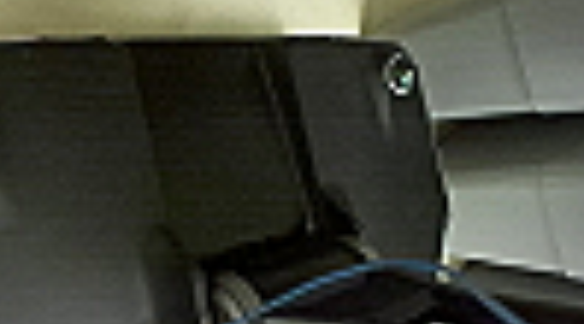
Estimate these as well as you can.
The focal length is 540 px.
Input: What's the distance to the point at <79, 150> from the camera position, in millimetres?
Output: 502 mm
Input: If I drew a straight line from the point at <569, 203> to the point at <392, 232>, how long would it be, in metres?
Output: 0.342 m
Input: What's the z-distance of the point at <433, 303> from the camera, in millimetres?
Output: 402 mm
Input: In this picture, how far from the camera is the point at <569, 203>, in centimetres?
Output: 84.6 cm
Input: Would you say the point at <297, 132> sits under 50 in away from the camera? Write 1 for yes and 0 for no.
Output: 1
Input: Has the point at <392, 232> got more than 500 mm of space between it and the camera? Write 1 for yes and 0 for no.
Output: 1
